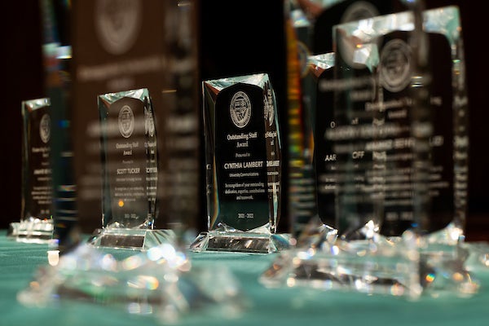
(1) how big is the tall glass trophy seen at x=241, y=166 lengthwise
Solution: 19.5 centimetres
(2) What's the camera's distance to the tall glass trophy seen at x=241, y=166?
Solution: 122.8 centimetres
